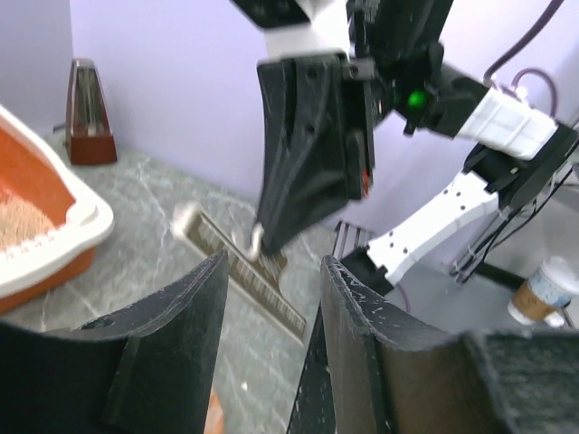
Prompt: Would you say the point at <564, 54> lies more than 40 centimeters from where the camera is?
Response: Yes.

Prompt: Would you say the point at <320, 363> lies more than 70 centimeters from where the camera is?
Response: No.

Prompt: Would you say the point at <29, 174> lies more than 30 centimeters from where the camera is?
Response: Yes.

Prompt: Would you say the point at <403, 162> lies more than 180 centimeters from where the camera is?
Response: No.

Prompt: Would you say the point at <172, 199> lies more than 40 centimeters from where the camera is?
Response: Yes.

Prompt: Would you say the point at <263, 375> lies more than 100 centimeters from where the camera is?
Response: No.

